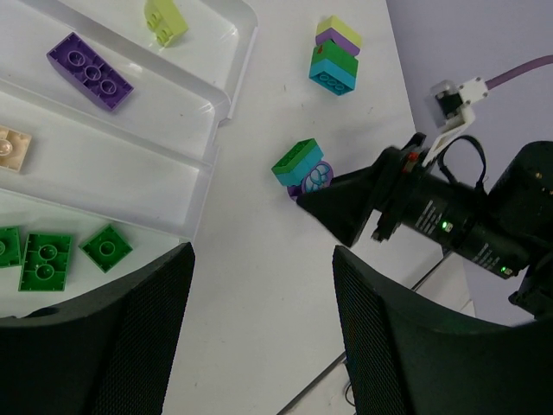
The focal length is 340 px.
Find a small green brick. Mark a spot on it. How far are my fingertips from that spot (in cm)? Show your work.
Where the fingertips would meet: pixel (261, 249), depth ≈ 14.9 cm
Small green brick: pixel (106, 248), depth ≈ 30.6 cm
Ahead = object depth - fingertip depth = 30.6 - 14.9 = 15.7 cm
Right of the fingertips ≈ -14.8 cm
Down from the fingertips ≈ 1.8 cm
Distance = sqrt(ahead^2 + right^2 + down^2) = sqrt(15.7^2 + (-14.8)^2 + 1.8^2) = 21.7 cm
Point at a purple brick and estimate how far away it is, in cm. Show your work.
Position in the image: (72, 58)
Edge pixels: (76, 86), (102, 58)
Apparent size = sqrt((102 - 76)^2 + (86 - 58)^2) = 38 px
Actual size ≈ 3.5 cm
Distance = focal length * actual size / apparent size = 340 * 3.5 / 38 = 31.3 cm
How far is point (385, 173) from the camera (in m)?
0.290
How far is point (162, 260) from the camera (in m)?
0.121
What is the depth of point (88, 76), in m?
0.305
